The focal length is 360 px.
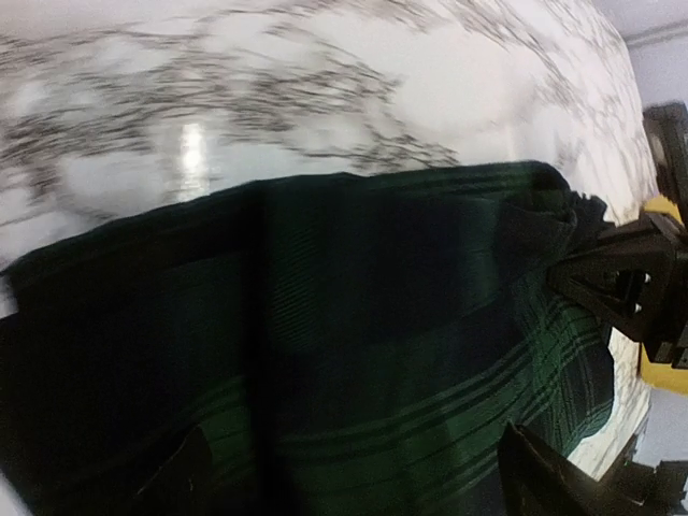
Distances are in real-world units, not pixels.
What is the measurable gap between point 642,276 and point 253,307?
0.209 metres

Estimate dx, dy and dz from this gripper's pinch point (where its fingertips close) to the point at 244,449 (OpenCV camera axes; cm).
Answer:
(-3.9, 1.2, 2.0)

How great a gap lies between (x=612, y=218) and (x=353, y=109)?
327 mm

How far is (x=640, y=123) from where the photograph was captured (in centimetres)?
43.5

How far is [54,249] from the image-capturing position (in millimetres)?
87

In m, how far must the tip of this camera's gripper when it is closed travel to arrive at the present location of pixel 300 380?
0.036

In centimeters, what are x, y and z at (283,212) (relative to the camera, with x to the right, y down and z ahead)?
(-2.3, -1.8, 12.1)

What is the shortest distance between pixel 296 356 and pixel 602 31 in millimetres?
598

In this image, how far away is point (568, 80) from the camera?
27.2cm

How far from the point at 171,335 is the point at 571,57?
0.412 meters

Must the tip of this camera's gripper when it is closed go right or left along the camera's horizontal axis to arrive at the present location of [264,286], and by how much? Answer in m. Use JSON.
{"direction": "left", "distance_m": 0.029}

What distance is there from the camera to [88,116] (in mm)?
95

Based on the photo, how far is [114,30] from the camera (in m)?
0.096

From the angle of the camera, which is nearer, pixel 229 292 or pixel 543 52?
pixel 229 292

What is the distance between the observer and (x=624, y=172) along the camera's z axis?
1.157ft

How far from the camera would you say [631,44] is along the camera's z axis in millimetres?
469

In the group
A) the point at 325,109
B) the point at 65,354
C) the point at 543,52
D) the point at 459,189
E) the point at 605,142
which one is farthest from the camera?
the point at 605,142

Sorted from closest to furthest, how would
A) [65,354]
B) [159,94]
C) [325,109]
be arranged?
[65,354] → [159,94] → [325,109]

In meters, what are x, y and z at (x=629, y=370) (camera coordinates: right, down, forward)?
(0.376, 0.142, 0.376)

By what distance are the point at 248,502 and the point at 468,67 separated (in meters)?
0.250

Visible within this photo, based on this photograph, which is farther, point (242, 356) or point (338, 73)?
point (338, 73)

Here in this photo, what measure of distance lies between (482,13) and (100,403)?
0.996 feet

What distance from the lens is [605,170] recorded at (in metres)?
0.311

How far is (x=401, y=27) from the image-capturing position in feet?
0.540

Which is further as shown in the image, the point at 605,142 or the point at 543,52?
the point at 605,142

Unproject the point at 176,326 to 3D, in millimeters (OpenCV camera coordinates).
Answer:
(-55, 19, 105)

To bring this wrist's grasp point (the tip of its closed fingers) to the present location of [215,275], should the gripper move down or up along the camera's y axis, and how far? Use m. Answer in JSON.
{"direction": "up", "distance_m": 0.050}
